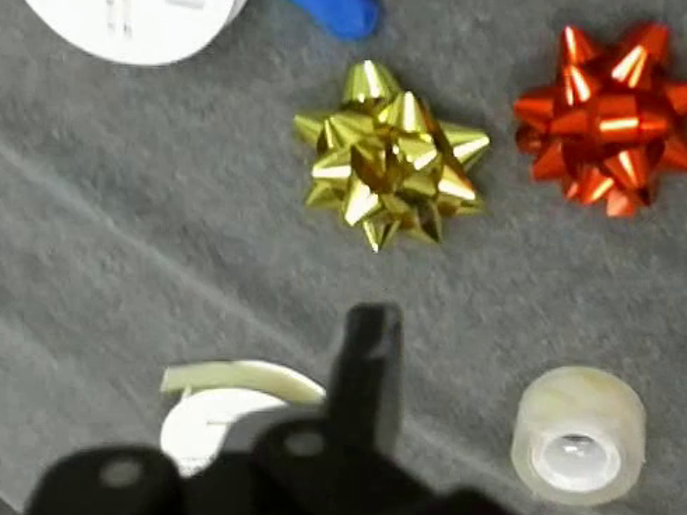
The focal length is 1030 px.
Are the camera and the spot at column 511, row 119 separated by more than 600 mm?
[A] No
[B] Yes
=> [A]
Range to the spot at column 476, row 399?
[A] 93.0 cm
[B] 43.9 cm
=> [B]
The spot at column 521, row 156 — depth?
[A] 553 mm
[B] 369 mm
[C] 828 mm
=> [B]
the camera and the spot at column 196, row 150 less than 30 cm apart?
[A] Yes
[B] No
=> [B]
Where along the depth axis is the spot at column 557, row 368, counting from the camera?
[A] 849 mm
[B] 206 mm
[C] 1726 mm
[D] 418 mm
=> [D]
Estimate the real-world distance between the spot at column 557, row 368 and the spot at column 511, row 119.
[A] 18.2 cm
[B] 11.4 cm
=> [B]
